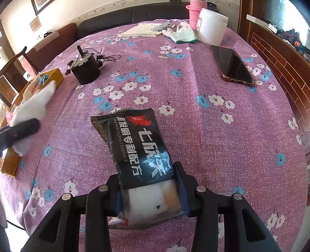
<question>which is deeper the black phone at x=231, y=64 or the spot at x=237, y=113</question>
<answer>The black phone at x=231, y=64 is deeper.</answer>
<question>Compare the depth of the black packet at x=140, y=147 and the spot at x=62, y=187. Which is farther?</question>
<answer>The spot at x=62, y=187 sits farther back.</answer>
<question>What is the depth separation between the spot at x=253, y=138 and the spot at x=89, y=113, the farther of the two in millimeters?</question>
<answer>53 mm farther.</answer>
<question>Can you tell me whether the purple cloth at x=194, y=112 or the spot at x=148, y=80 is closer to the camera?</question>
<answer>The purple cloth at x=194, y=112, by the look of it.</answer>
<question>What's the z-distance of the spot at x=240, y=151 from the camera in millimeters?</question>
<answer>Roughly 130 mm from the viewpoint.</answer>
<question>What depth would a depth sensor at the camera report for the spot at x=76, y=205 in millimeters?</question>
<answer>59 mm or so.</answer>
<question>how far away is the black phone at x=231, y=64 from the spot at x=76, y=205
Use millimeters.</question>
<answer>Roughly 334 mm.</answer>
